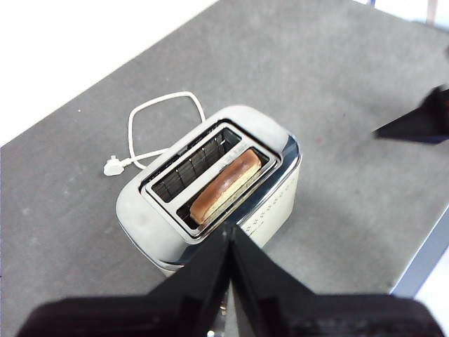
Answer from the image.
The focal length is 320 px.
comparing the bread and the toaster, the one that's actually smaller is the bread.
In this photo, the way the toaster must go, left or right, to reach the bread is right.
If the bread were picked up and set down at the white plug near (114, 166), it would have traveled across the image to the left.
